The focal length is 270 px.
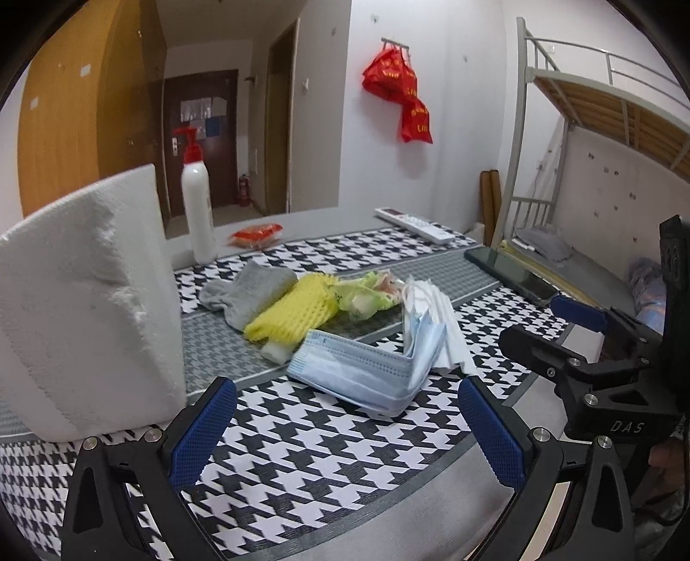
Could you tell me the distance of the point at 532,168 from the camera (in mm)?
1615

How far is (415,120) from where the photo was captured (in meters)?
1.235

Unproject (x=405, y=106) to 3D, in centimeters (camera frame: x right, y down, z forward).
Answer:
(33.6, -111.7, 121.2)

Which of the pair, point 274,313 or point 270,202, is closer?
point 274,313

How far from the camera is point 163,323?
0.524 ft

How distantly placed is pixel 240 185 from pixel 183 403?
3743 mm

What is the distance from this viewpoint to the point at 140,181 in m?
0.135

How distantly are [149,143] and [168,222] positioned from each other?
1139 millimetres

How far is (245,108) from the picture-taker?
2738 mm

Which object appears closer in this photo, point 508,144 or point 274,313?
point 274,313

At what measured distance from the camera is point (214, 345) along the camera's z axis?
220mm

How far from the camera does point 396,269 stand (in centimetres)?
35.7

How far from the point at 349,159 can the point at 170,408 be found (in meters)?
1.425

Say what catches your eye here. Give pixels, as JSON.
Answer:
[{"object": "white foam block", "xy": [82, 302]}]

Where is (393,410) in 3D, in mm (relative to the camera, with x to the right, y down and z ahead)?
(31, 73, 163)

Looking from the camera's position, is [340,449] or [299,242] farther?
[299,242]

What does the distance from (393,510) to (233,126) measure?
156.98 inches

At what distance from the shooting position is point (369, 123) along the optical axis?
1218 mm
